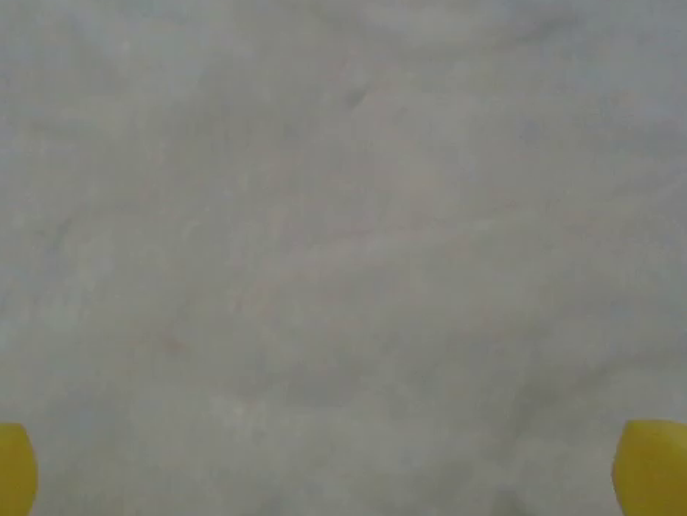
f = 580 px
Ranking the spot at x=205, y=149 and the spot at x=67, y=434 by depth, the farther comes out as the spot at x=205, y=149.
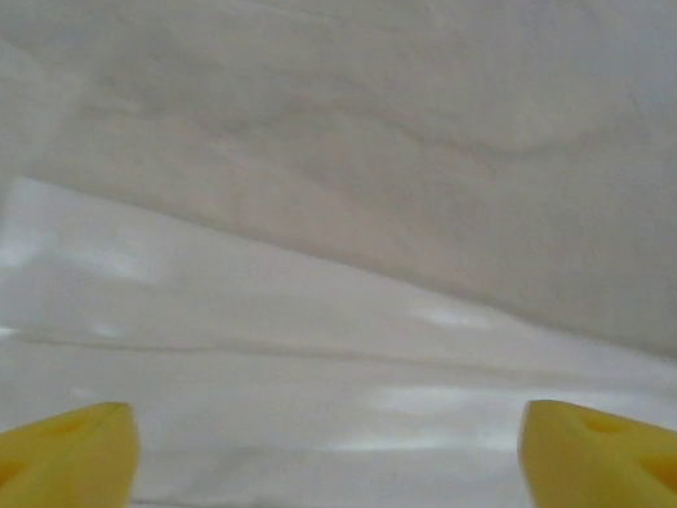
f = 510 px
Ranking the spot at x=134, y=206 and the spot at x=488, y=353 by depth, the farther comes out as the spot at x=488, y=353.
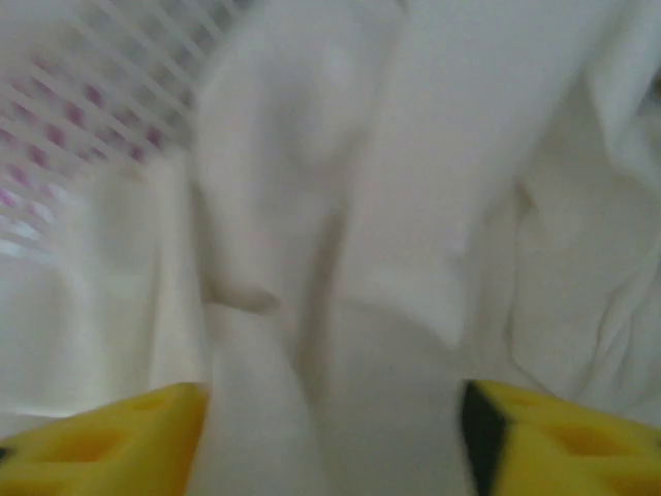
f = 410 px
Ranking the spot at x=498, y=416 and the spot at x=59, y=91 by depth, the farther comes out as the spot at x=59, y=91.
